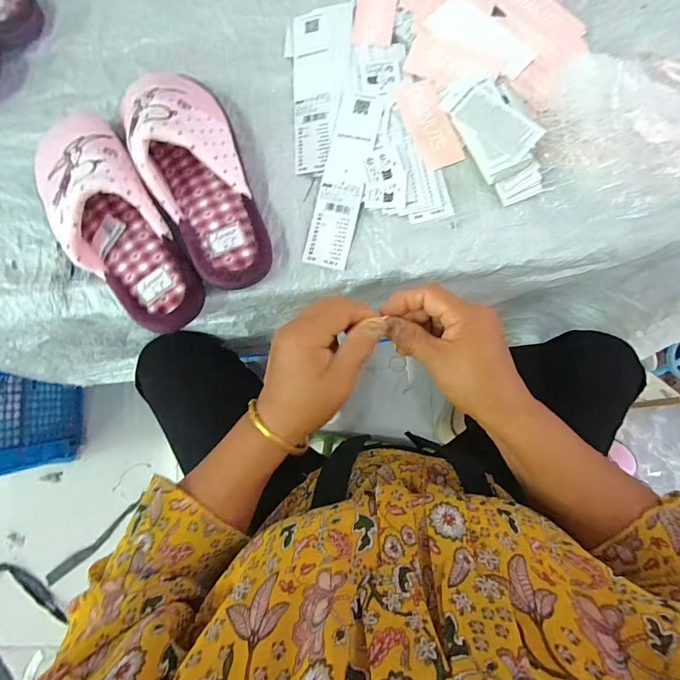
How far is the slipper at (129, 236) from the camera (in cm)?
36.4
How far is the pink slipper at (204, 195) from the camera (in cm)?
36.1
